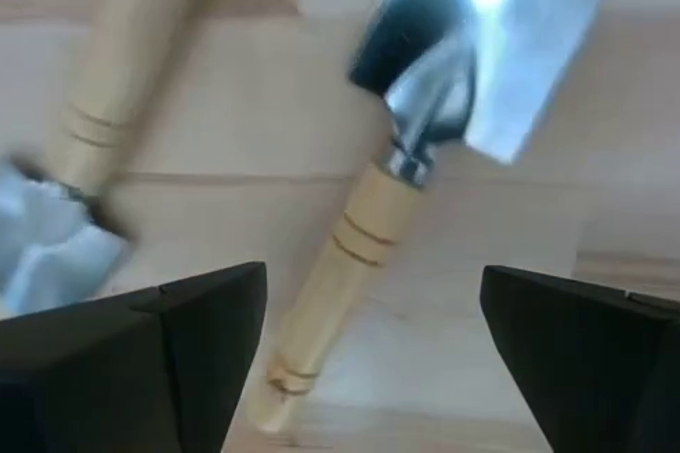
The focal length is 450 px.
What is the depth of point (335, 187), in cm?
13.3
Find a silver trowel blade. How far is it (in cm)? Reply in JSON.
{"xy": [51, 254], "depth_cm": 15.3}
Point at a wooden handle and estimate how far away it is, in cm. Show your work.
Location: (368, 231)
Edge pixels: (302, 289), (347, 312)
Size in pixels = sqrt((347 - 302)**2 + (312 - 289)**2) = 51 px
True size ~ 1.5 cm
Depth = focal length * true size / size in pixels = 450 * 1.5 / 51 = 13.2 cm
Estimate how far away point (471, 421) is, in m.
0.17
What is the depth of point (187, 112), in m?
0.13
